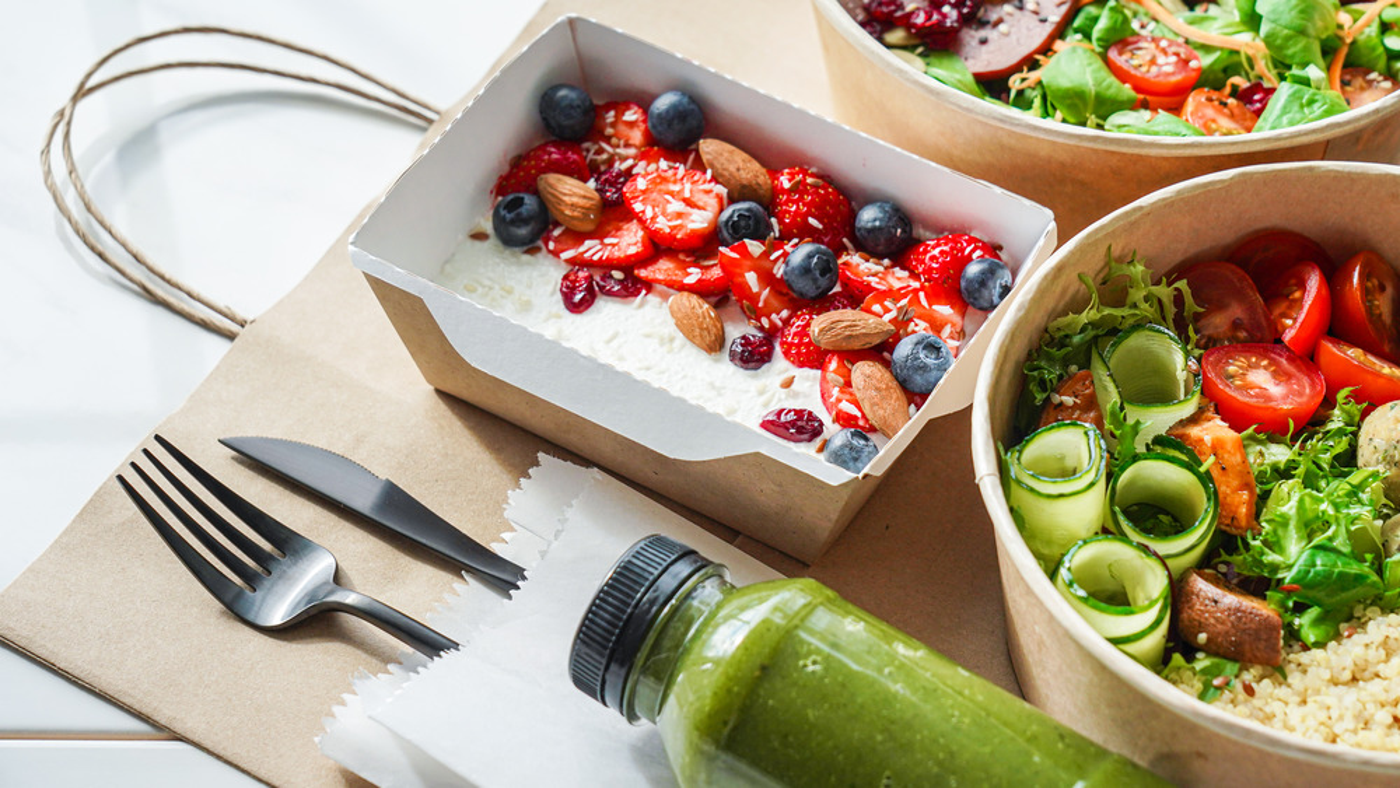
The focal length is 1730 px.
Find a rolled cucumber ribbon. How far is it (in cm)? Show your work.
Position in the image: (1057, 487)
Endpoints: (1045, 568), (1068, 421)
Apparent span = √((1068 − 1045)² + (568 − 421)²) = 149 px
True span ≈ 3.2 cm
Distance from the camera = focal length × true span / apparent span = 1730 × 3.2 / 149 = 37.2 cm
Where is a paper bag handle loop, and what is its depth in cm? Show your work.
Position in the image: (135, 256)
Endpoints: (81, 240), (342, 60)
Apparent span = √((342 − 81)² + (240 − 60)²) = 317 px
True span ≈ 9.1 cm
Distance from the camera = focal length × true span / apparent span = 1730 × 9.1 / 317 = 49.7 cm
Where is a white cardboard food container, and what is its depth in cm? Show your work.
Position in the image: (608, 392)
Endpoints: (367, 219), (972, 370)
Apparent span = √((972 − 367)² + (370 − 219)²) = 624 px
True span ≈ 15.8 cm
Distance from the camera = focal length × true span / apparent span = 1730 × 15.8 / 624 = 43.8 cm
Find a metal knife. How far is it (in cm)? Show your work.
Position in the image: (375, 504)
Endpoints: (219, 440), (524, 577)
Apparent span = √((524 − 219)² + (577 − 440)²) = 334 px
True span ≈ 8.4 cm
Distance from the camera = focal length × true span / apparent span = 1730 × 8.4 / 334 = 43.5 cm
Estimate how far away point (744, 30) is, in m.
0.549
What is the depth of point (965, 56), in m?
0.492
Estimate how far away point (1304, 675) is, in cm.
36.1
